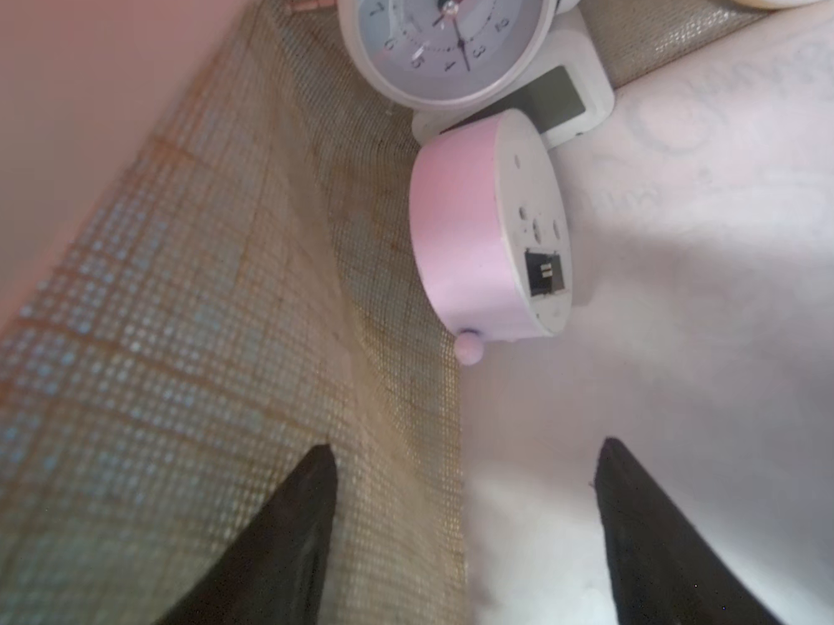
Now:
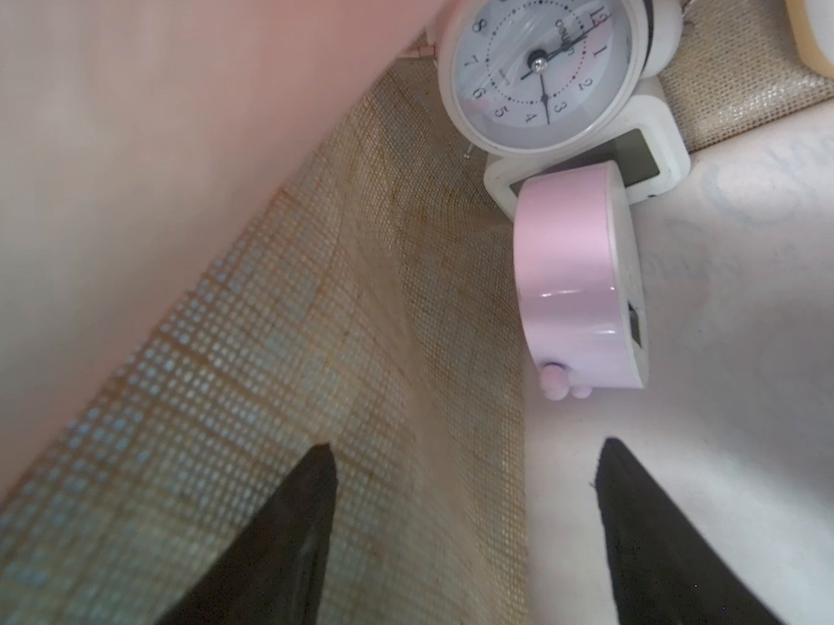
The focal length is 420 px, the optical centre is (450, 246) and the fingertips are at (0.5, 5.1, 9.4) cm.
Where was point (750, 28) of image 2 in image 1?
out of view
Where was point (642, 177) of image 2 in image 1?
[568, 116]
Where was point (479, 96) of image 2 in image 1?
[391, 48]
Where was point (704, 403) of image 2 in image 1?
[623, 329]
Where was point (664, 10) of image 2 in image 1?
out of view
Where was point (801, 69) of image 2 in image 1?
out of view
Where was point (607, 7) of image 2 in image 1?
out of view
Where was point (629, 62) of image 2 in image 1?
out of view
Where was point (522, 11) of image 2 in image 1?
out of view
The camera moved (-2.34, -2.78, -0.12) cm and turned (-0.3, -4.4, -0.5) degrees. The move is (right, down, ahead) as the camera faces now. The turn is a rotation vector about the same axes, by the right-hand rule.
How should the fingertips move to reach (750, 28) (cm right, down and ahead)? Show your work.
Same point in image 1: out of view, so can't triangulate
Depth ≈ 17.1 cm
Right of the camera ≈ 12.3 cm
Down from the camera ≈ -8.3 cm
Offset = (right, down, depth) - fingertips = (12.3, -8.3, 17.1) - (0.5, 5.1, 9.4) = (11.8, -13.4, 7.7) cm
Between the fingers? no
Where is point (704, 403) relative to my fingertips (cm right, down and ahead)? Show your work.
Same point in image 1: (623, 329)
Lens distortion: small
Without the rotation = (623, 329) rotated by (0.3, 4.4, 0.5) degrees = (661, 331)
Shift in y = 331 - 403 = -72 px
Pixels from centre = 331 - 246 = 85 px
Depth = (focal length · move down - pixels from centre · move ahead) / shift = (420 · (-2.78) - 85 · (-0.12)) / (-72) = (-1167.6 - (-10.2)) / (-72) = -1157.4 / (-72) = 16.1 cm
Right of the camera ≈ 9.8 cm
Down from the camera ≈ 5.6 cm
Offset = (right, down, depth) - fingertips = (9.8, 5.6, 16.1) - (0.5, 5.1, 9.4) = (9.3, 0.5, 6.7) cm
Between the fingers? no
